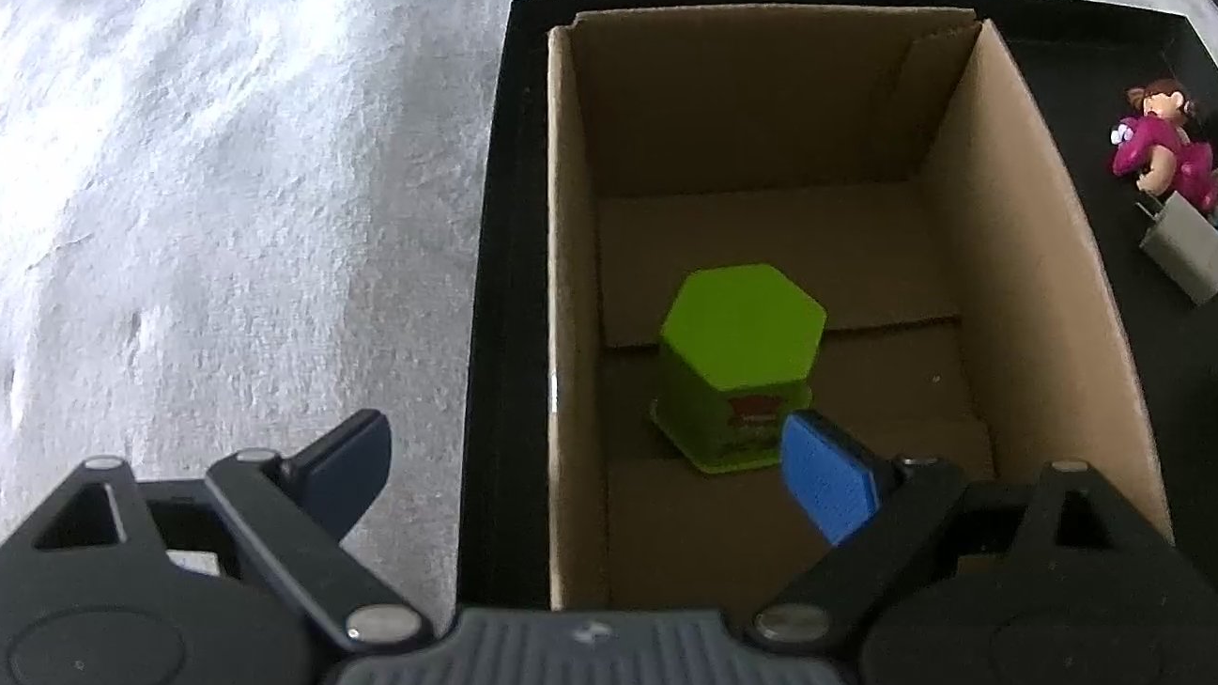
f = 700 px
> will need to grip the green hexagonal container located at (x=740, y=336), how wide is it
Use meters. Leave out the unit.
0.045
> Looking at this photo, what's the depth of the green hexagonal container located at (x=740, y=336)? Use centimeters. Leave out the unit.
20.2
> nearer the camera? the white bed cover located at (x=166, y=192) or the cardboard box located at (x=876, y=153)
cardboard box
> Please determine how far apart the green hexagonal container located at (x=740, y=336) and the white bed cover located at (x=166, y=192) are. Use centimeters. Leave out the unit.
31.9
